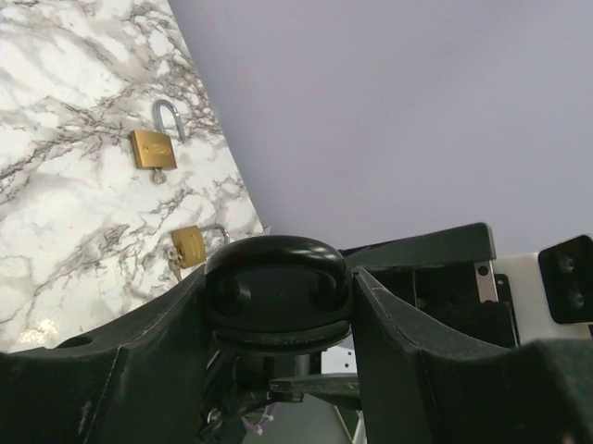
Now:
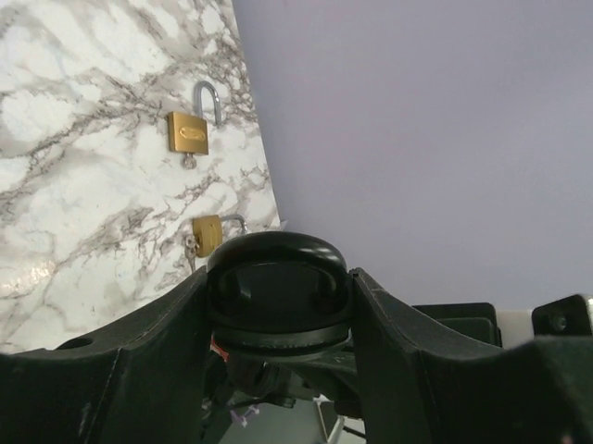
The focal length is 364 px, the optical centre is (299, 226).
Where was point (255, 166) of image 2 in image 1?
[227, 176]
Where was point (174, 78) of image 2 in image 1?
[131, 99]
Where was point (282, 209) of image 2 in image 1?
[262, 215]
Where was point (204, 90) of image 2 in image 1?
[163, 108]
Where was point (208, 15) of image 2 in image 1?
[155, 38]
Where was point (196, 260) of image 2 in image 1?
[182, 271]
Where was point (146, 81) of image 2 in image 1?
[103, 105]
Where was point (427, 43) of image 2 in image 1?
[367, 29]
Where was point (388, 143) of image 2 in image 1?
[351, 131]
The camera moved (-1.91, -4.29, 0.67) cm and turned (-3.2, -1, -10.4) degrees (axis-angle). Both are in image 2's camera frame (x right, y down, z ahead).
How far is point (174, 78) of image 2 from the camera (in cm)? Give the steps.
Same point in image 1: (131, 99)
Lens distortion: small
With the camera's turn undone = (131, 99) rotated by (3.2, 1, 10.4) degrees = (163, 48)
Parallax in y = 48 − 78 = -30 px
Pixels from centre = 48 − 226 = -178 px
Depth = (focal length × move down − pixels from centre × move ahead) ÷ parallax = (364 × (-4.29) − (-178) × 0.67) ÷ (-30) = (-1561.56 − (-119.26)) ÷ (-30) = -1442.3 ÷ (-30) = 48.1 cm
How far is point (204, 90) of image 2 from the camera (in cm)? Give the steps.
Same point in image 1: (163, 108)
Lens distortion: small
With the camera's turn undone = (163, 108) rotated by (3.2, 1, 10.4) degrees = (193, 63)
Parallax in y = 63 − 90 = -27 px
Pixels from centre = 63 − 226 = -163 px
Depth = (focal length × move down − pixels from centre × move ahead) ÷ parallax = (364 × (-4.29) − (-163) × 0.67) ÷ (-27) = (-1561.56 − (-109.21)) ÷ (-27) = -1452.35 ÷ (-27) = 53.8 cm
